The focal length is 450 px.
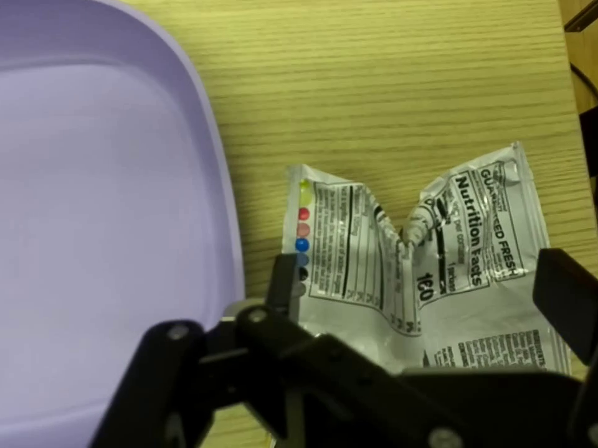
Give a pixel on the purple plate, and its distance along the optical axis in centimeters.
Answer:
(73, 249), 20.4 centimeters

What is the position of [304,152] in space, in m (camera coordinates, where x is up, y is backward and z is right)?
(0.033, -0.206, 0.003)

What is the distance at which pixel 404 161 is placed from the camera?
205mm

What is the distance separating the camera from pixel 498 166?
0.16 meters

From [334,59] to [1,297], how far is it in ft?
0.58

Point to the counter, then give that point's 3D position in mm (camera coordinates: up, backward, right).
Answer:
(403, 75), at (69, -208, 49)

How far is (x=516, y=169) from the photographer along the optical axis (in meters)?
0.16

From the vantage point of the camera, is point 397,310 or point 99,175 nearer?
point 397,310

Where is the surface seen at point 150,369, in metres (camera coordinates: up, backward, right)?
(-0.030, -0.097, -0.031)

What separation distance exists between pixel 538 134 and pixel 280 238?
12.9 centimetres

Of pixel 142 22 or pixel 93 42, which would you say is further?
pixel 93 42

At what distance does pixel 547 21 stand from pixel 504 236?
11.5cm

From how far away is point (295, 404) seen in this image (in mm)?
97

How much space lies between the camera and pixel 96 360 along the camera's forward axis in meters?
0.20

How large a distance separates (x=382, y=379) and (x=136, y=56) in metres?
0.18

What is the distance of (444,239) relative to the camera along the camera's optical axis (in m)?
0.16

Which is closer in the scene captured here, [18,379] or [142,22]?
[142,22]

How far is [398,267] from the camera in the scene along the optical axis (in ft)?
0.51

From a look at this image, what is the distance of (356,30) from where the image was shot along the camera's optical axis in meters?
0.21
